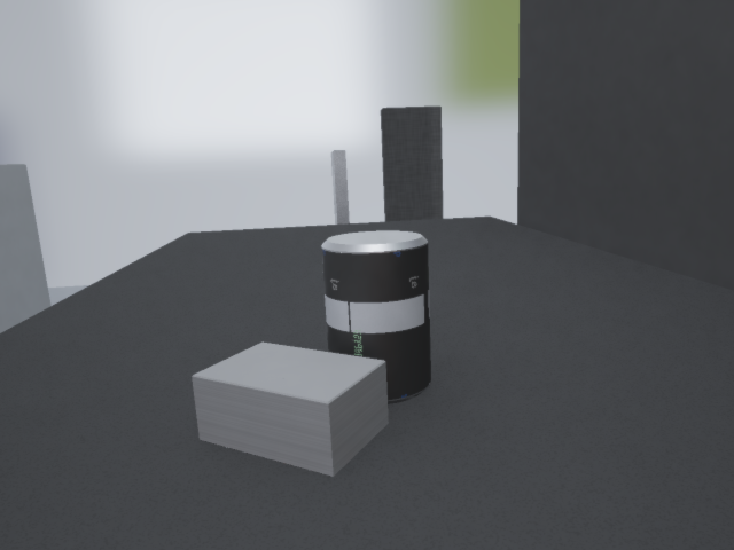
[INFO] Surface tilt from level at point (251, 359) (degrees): 0
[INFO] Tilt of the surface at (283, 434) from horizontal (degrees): 90
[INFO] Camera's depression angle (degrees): 12
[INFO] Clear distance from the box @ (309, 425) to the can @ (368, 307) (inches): 0.6
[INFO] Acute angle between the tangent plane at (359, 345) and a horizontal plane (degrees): 90
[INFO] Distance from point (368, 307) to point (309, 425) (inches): 3.6
